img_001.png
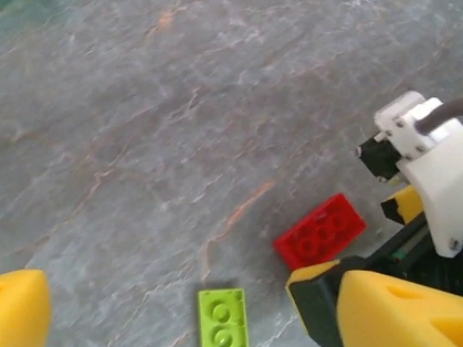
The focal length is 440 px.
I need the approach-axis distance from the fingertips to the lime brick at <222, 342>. 0.130 m.
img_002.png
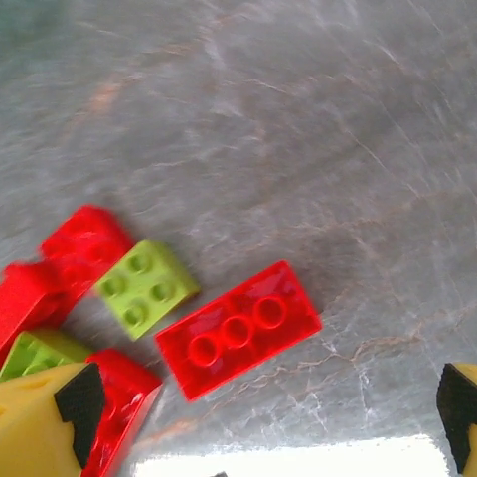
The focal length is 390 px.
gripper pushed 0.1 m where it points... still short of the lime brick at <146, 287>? No.
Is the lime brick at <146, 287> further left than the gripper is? Yes.
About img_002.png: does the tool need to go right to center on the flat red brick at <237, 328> No.
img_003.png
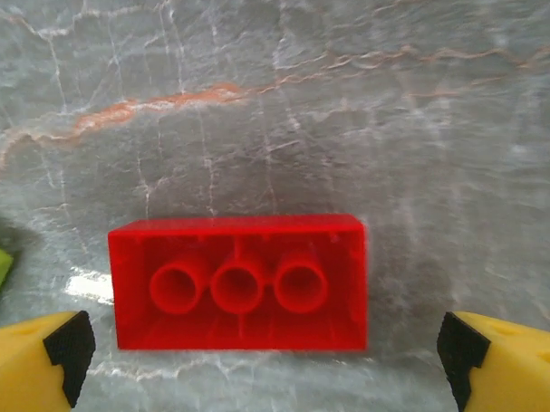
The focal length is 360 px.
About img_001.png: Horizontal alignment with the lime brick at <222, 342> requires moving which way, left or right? Right.
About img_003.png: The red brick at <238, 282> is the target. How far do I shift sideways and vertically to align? Left 0.007 m, then up 0.009 m.
